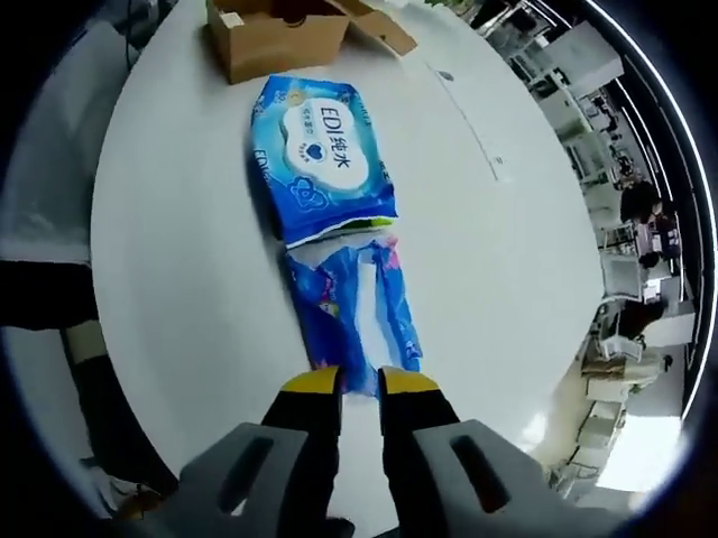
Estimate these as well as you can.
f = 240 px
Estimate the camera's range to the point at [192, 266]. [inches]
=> The point at [192, 266] lies at roughly 6.8 in from the camera.
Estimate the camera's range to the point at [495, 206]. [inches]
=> The point at [495, 206] lies at roughly 12.0 in from the camera.
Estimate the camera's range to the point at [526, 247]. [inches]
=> The point at [526, 247] lies at roughly 12.6 in from the camera.
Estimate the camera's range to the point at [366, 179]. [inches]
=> The point at [366, 179] lies at roughly 7.7 in from the camera.
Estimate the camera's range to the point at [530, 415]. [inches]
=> The point at [530, 415] lies at roughly 11.2 in from the camera.
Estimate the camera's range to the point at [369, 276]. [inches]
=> The point at [369, 276] lies at roughly 6.4 in from the camera.
